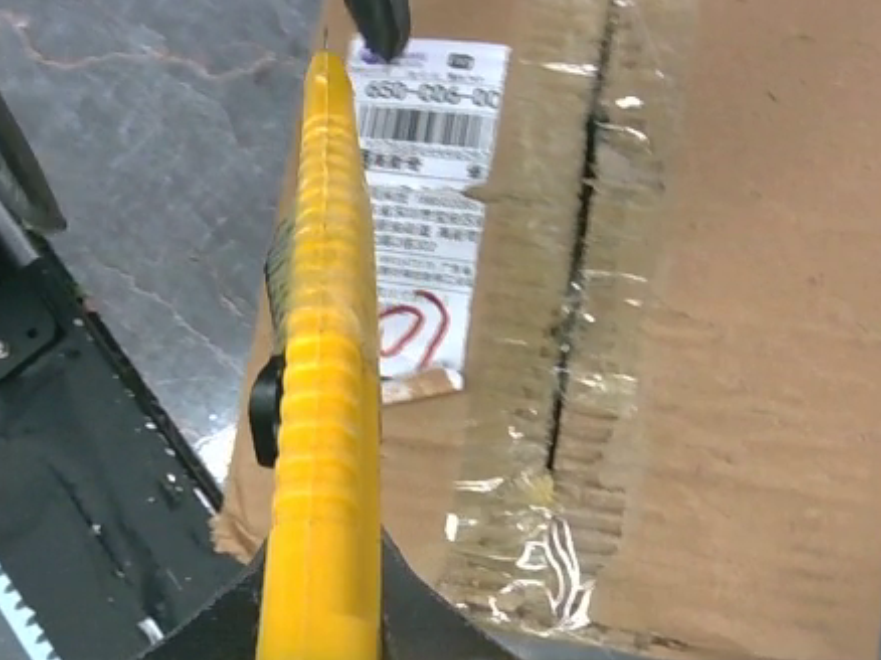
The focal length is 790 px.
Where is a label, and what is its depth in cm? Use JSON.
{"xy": [427, 107], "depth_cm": 24.9}
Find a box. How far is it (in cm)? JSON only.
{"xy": [658, 469], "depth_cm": 22.3}
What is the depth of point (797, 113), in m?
0.233
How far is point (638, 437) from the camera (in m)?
0.225
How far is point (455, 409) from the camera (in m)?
0.233
